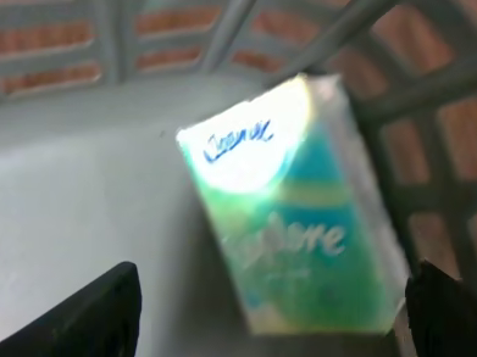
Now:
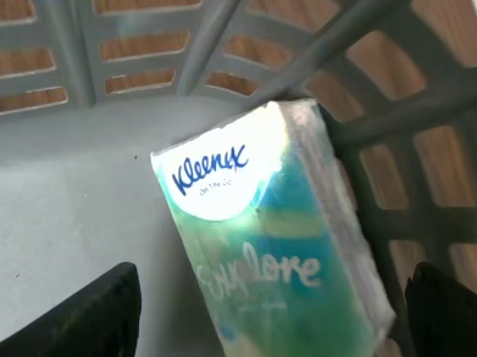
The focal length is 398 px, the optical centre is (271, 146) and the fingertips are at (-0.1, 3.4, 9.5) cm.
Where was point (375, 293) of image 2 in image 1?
[394, 262]
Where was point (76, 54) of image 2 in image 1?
[113, 28]
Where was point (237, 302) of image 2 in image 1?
[262, 270]
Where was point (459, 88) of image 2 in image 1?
out of view
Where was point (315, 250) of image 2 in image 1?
[339, 219]
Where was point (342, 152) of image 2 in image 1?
[364, 128]
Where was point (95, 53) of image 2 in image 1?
[131, 27]
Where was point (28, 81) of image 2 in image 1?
[67, 55]
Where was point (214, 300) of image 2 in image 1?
[240, 269]
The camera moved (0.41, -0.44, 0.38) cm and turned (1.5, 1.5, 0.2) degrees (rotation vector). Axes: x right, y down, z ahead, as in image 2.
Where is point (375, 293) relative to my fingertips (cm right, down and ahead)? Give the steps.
Match in image 1: (394, 262)
Lens distortion: small
Corrected for the turn = (394, 262) rotated by (-1.5, -1.5, -0.2) degrees = (384, 272)
Parallax in y = 272 - 293 = -21 px
Pixels from centre = 272 - 146 = 126 px
Depth = (focal length · move down - pixels from centre · move ahead) / parallax = (398 · (-0.44) - 126 · 0.38) / (-21) = (-175.12 - 47.88) / (-21) = -223 / (-21) = 10.6 cm
Right of the camera = (x - centre x) · depth / focal length = (375 - 271) · 10.6 / 398 = 2.8 cm
Down from the camera = (y - centre y) · depth / focal length = (293 - 146) · 10.6 / 398 = 3.9 cm
From the fingertips = (right, down, depth) - fingertips = (2.8, 3.9, 10.6) - (-0.1, 3.4, 9.5) = (2.9, 0.5, 1.1) cm
Is that point where the fingertips would close? maybe
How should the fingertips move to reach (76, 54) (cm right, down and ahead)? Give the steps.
Match in image 1: (113, 28)
Lens distortion: small
Corrected for the turn = (113, 28) rotated by (-1.5, -1.5, -0.2) degrees = (102, 39)
Parallax in x = 102 - 76 = 26 px
Pixels from centre = 102 - 271 = -169 px
Depth = (focal length · move right - pixels from centre · move ahead) / parallax = (398 · 0.41 - (-169) · 0.38) / 26 = (163.18 - (-64.22)) / 26 = 227.4 / 26 = 8.7 cm
Right of the camera = (x - centre x) · depth / focal length = (76 - 271) · 8.7 / 398 = -4.3 cm
Down from the camera = (y - centre y) · depth / focal length = (54 - 146) · 8.7 / 398 = -2.0 cm
From the fingertips = (right, down, depth) - fingertips = (-4.3, -2.0, 8.7) - (-0.1, 3.4, 9.5) = (-4.2, -5.4, -0.8) cm
Is that point where the fingertips would close? no
